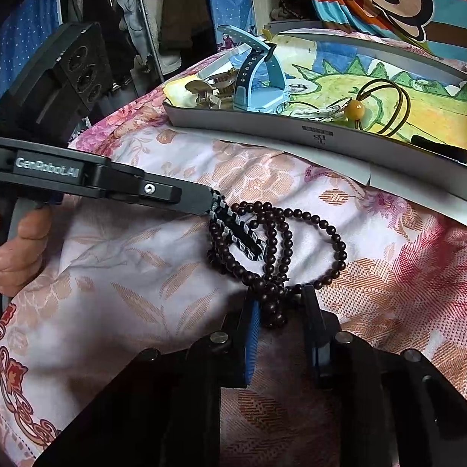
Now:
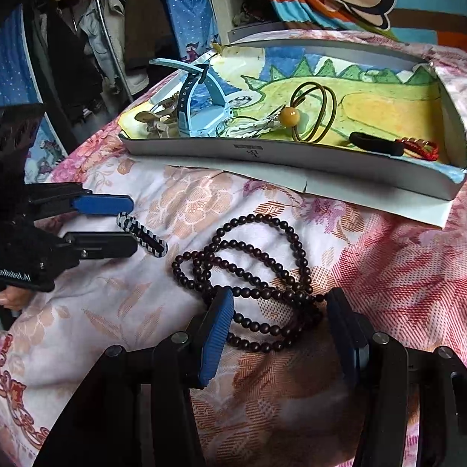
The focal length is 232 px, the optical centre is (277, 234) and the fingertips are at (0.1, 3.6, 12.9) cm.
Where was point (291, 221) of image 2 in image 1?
[355, 212]
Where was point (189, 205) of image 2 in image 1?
[246, 181]
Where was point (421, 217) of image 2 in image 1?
out of view
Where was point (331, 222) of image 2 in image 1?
[394, 217]
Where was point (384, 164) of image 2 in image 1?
[448, 168]
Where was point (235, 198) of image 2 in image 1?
[296, 182]
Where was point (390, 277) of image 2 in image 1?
[454, 274]
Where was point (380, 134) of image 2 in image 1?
[437, 141]
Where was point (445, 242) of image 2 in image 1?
out of view
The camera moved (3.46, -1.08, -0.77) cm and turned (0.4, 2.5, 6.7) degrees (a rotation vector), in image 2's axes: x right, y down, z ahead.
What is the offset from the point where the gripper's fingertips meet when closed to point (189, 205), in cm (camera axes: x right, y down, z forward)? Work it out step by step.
Same point in image 1: (246, 181)
Lens distortion: too large to triangulate
Estimated depth ≈ 17.1 cm
Right of the camera ≈ -6.9 cm
Down from the camera ≈ -2.3 cm
Offset = (right, down, depth) − fingertips = (-6.9, -2.3, 17.1) − (0.1, 3.6, 12.9) = (-7.0, -5.9, 4.2) cm
Would the fingertips close on that exact spot? no
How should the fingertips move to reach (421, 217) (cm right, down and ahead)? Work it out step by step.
Same point in image 1: out of view, so can't triangulate
Estimated depth ≈ 14.0 cm
Right of the camera ≈ 10.2 cm
Down from the camera ≈ -1.2 cm
Offset = (right, down, depth) − fingertips = (10.2, -1.2, 14.0) − (0.1, 3.6, 12.9) = (10.1, -4.8, 1.1) cm
Would the fingertips close on that exact spot? no
